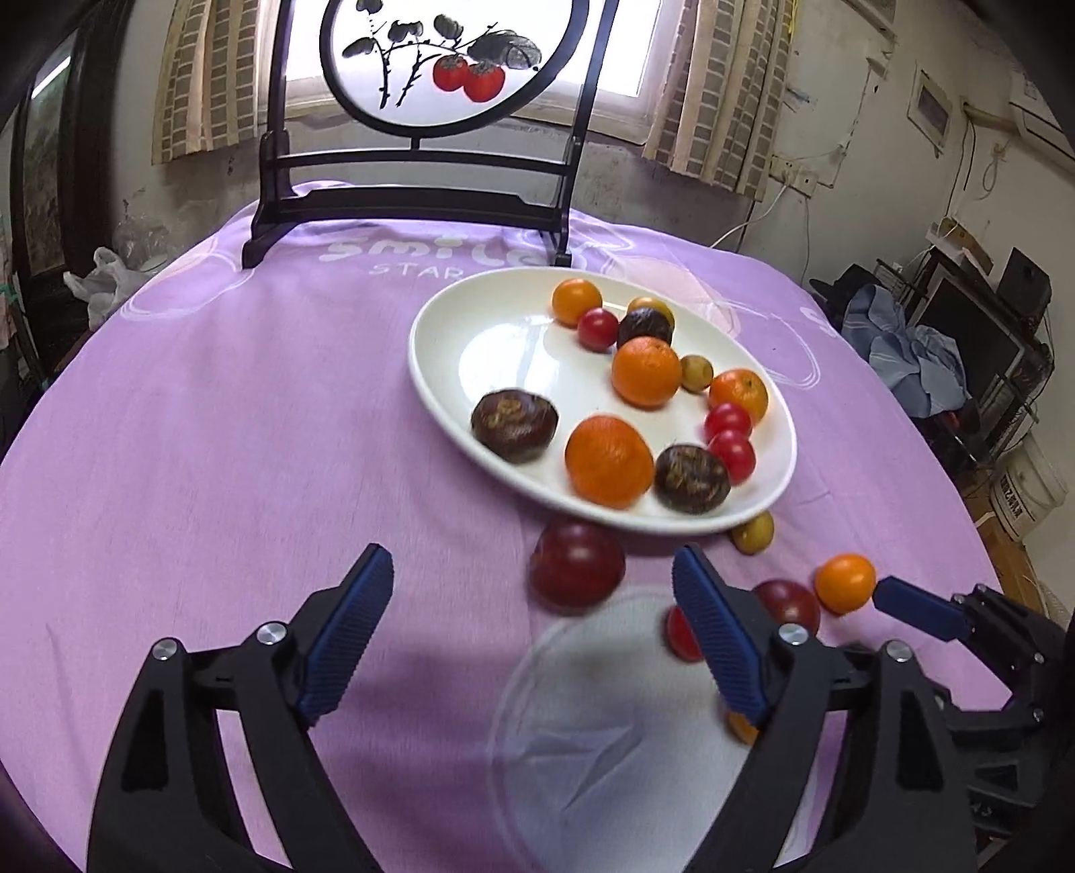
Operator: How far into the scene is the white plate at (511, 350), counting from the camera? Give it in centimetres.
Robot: About 27.7 cm
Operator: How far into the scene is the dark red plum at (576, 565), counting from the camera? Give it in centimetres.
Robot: About 15.0 cm
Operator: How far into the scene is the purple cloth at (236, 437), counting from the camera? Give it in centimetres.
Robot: About 19.0 cm
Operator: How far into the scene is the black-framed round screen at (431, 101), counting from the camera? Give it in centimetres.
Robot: About 30.5 cm
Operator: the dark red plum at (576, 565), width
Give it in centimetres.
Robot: About 3.7 cm
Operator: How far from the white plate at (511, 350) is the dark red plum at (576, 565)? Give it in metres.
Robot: About 0.171 m
